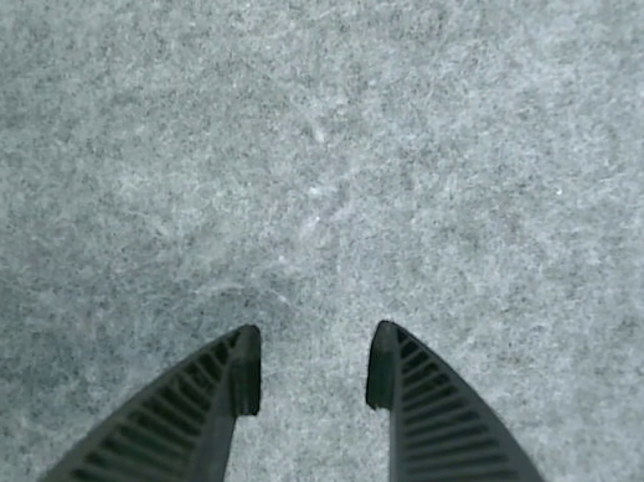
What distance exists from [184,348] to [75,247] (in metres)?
0.048

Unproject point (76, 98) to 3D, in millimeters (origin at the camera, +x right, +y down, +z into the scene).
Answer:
(-79, -46, 180)

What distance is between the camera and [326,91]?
0.171 m

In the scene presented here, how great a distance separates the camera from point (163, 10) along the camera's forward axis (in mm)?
179

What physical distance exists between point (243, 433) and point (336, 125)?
0.096m

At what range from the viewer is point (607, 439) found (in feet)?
0.513

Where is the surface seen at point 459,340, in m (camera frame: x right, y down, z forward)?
(0.039, 0.028, 0.162)

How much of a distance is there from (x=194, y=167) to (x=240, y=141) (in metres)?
0.016

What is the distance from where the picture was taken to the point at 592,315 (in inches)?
6.25

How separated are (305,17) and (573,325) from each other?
0.120m

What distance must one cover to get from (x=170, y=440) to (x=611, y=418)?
12.3cm

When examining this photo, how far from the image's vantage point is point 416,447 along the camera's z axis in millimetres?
89

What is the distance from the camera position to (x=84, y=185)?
0.178m

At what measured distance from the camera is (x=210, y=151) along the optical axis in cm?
17.3

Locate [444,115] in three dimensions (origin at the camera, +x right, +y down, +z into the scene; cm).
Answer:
(3.6, -3.7, 16.6)

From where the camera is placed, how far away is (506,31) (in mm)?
166

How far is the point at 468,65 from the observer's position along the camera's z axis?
0.547 ft

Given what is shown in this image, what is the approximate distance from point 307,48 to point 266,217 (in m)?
0.053
